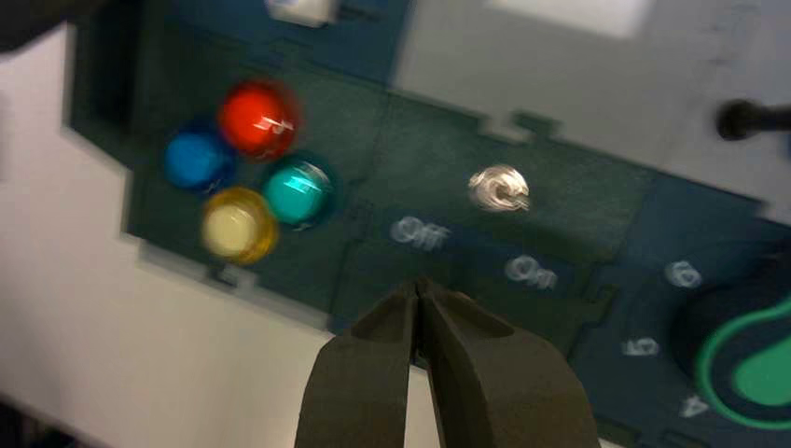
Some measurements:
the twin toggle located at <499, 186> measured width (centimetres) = 2.1
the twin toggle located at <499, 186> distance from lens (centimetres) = 14.9
